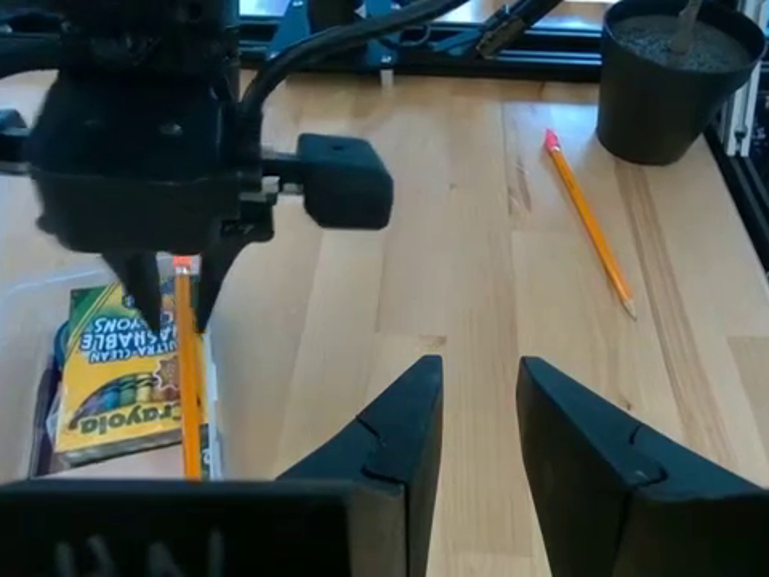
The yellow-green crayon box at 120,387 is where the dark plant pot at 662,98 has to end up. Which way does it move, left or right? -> left
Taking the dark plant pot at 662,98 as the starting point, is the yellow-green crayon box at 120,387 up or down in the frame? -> down
